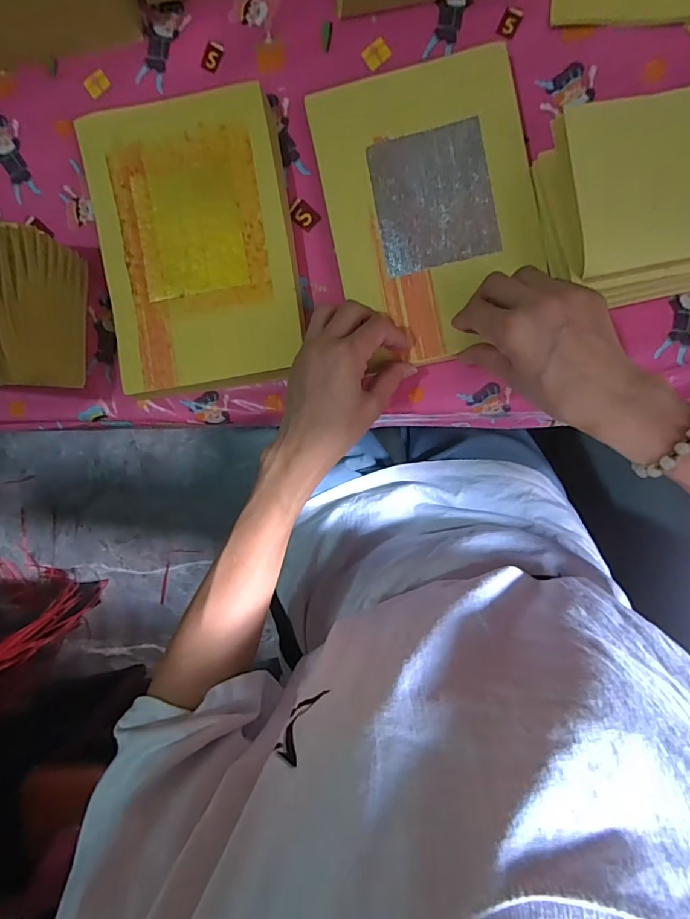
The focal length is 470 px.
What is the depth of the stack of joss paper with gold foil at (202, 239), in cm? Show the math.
Edges: (168, 100), (220, 384)
Real size ≈ 24.4 cm
Size in the image = sqrt((220 - 168)^2 + (384 - 100)^2) = 289 px
Depth = focal length * real size / size in the image = 470 * 24.4 / 289 = 39.7 cm
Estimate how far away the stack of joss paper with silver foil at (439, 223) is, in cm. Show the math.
Edges: (399, 69), (458, 353)
Real size ≈ 23.2 cm
Size in the image = sqrt((458 - 399)^2 + (353 - 69)^2) = 290 px
Depth = focal length * real size / size in the image = 470 * 23.2 / 290 = 37.6 cm
